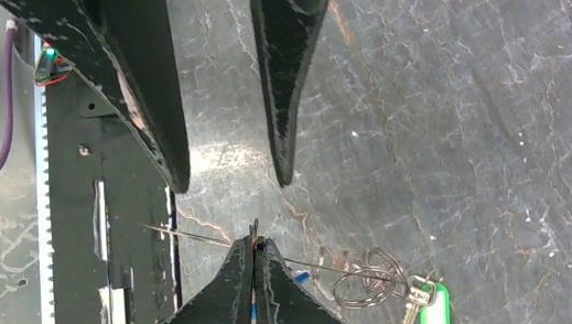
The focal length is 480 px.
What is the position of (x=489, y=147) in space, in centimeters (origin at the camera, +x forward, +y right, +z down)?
(39.4, 16.4, -1.1)

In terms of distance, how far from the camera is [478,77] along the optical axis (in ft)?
1.327

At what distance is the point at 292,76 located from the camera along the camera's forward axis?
13.1 cm

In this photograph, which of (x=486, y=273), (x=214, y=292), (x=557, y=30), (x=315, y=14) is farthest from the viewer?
(x=557, y=30)

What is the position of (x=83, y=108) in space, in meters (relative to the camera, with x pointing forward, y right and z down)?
(0.429, -0.186, -0.049)

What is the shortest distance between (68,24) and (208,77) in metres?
0.320

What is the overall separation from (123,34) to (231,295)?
0.077m

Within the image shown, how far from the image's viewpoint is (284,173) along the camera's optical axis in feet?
0.544

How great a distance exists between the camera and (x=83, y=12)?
0.360ft

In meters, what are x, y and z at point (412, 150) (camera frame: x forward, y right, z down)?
(0.400, 0.104, -0.009)

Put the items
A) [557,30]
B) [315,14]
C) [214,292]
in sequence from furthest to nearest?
1. [557,30]
2. [315,14]
3. [214,292]

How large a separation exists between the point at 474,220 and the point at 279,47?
31.1 centimetres

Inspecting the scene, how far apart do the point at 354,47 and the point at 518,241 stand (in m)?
0.207

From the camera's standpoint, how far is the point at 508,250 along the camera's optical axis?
0.378 meters

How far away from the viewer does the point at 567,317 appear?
1.197ft

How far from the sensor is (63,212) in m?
0.418

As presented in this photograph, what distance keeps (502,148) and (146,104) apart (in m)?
0.331

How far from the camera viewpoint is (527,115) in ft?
1.296

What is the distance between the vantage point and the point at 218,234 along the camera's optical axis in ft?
1.326

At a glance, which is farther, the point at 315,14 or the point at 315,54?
the point at 315,54

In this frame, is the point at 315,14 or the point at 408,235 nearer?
the point at 315,14

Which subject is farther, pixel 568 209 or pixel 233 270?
pixel 568 209
